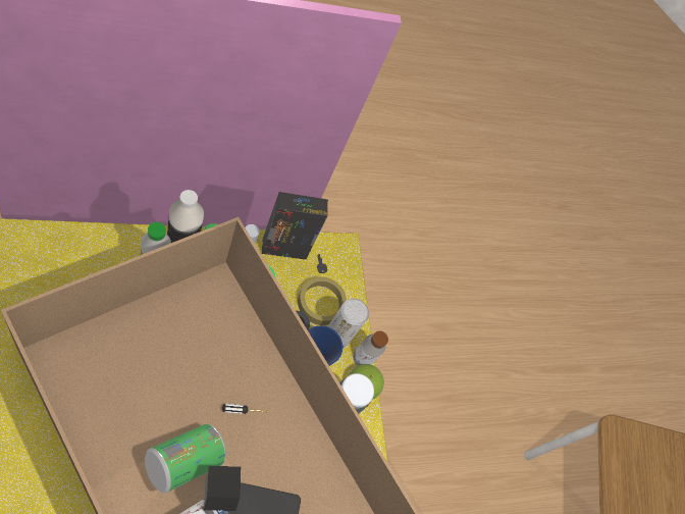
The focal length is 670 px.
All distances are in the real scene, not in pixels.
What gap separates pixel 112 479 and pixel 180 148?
75.9 cm

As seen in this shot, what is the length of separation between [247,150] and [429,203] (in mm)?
1188

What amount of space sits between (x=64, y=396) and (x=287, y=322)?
15.39 inches

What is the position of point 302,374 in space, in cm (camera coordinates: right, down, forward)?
(-7.3, 21.4, 122.9)

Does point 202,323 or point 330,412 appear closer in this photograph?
point 330,412

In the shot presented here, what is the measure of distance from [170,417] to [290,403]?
21.2 cm

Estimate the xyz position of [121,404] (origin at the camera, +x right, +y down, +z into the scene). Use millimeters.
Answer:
(-377, 252, 1170)

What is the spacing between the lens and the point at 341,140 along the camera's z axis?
5.229 feet

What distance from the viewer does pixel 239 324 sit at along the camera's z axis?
4.235 feet

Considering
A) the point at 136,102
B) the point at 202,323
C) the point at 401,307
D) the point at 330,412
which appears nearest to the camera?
the point at 330,412

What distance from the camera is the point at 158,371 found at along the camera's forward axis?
3.973 ft

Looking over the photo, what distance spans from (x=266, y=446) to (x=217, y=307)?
0.908ft

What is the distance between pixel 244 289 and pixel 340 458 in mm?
368

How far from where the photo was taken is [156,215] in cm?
181.6

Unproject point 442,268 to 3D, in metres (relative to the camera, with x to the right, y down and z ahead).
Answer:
(0.376, 0.044, 2.514)

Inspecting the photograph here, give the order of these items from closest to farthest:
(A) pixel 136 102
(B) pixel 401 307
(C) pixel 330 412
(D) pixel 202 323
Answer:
(C) pixel 330 412 → (D) pixel 202 323 → (A) pixel 136 102 → (B) pixel 401 307

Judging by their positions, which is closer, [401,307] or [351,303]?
[351,303]

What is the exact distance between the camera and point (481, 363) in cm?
237.5

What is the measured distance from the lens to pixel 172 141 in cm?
153.5

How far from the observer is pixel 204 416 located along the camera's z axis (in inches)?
47.11

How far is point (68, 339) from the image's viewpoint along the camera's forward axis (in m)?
1.196

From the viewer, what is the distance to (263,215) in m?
1.873

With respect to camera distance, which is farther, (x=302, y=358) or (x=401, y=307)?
(x=401, y=307)
